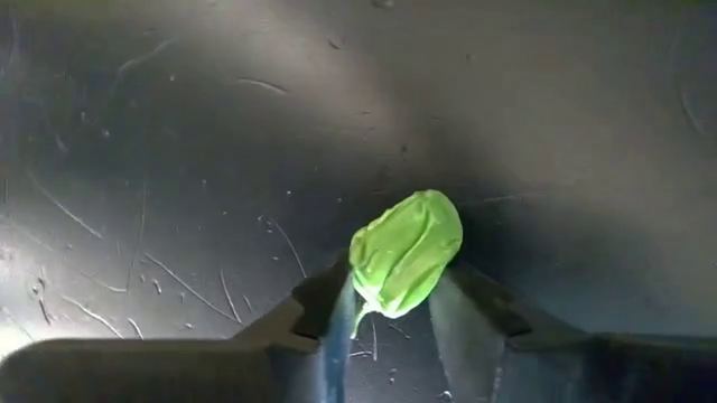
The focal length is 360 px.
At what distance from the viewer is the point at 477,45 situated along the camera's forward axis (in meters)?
0.10

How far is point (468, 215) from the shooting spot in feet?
0.35

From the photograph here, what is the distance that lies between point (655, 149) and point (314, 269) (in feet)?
0.34

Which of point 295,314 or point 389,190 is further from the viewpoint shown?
point 389,190

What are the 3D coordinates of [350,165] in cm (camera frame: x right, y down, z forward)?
(-0.3, -1.2, 11.3)

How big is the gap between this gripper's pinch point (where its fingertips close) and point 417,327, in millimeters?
22

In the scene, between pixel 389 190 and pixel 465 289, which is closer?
pixel 465 289

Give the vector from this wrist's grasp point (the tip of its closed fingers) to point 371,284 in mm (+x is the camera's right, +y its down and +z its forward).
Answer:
(-7, 2, -16)

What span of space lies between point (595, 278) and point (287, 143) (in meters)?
0.10

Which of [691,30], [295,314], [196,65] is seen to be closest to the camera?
[295,314]

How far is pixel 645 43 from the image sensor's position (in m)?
0.10

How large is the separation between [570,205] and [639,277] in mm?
28

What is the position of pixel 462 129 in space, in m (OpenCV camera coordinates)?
(0.030, -0.022, 0.106)

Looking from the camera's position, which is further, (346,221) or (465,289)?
(346,221)

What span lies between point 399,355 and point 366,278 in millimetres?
41

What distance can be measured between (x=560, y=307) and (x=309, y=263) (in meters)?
0.08

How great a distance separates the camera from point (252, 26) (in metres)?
0.11

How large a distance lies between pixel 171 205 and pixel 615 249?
142 millimetres

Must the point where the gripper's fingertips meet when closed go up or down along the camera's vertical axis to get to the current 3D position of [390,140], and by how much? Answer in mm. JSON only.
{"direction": "up", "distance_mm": 38}

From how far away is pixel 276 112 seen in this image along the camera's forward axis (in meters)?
0.12

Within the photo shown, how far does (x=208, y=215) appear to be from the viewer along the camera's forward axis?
0.12 metres

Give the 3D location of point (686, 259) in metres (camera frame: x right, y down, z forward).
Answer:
(0.090, 0.015, 0.100)

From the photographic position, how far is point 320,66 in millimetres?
111

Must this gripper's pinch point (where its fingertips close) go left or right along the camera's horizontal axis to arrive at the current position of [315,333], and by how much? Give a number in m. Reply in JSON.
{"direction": "left", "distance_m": 0.018}

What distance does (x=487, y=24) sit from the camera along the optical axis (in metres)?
0.10

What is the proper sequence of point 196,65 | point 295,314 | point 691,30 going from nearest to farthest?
point 295,314 → point 691,30 → point 196,65

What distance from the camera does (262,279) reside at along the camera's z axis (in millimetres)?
124
